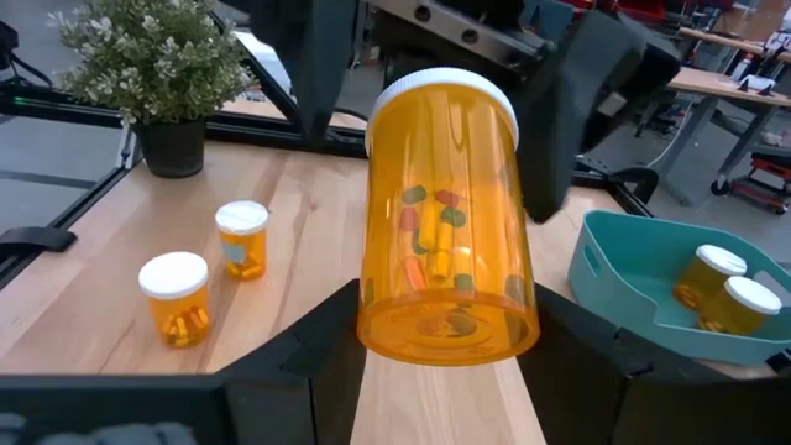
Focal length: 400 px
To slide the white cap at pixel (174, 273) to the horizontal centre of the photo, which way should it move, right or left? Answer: right
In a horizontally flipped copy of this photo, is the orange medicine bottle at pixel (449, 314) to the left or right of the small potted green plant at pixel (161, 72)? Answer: left
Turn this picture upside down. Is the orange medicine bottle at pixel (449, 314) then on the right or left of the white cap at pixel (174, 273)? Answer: left
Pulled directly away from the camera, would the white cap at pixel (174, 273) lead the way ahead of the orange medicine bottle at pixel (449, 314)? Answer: yes
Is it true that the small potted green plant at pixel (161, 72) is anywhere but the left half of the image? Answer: no
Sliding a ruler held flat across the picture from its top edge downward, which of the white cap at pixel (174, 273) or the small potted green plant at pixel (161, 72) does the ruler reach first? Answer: the small potted green plant
